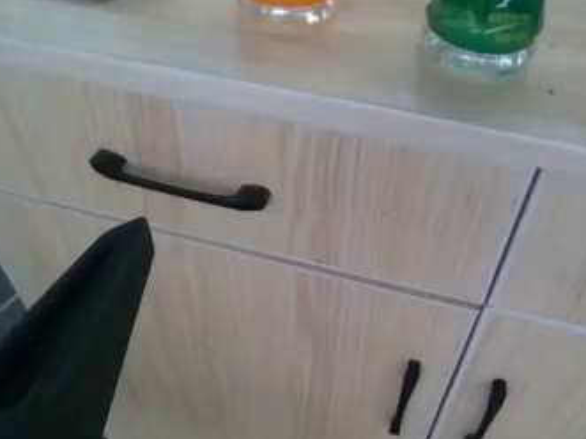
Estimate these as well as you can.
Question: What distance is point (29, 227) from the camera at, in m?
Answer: 0.534 meters

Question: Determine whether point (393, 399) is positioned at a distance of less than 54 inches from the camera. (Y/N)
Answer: Y

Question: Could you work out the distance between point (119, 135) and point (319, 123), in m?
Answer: 0.141 meters

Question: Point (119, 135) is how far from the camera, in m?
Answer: 0.399 meters

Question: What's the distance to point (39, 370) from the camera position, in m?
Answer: 0.085 meters

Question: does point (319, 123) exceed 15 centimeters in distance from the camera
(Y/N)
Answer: Y

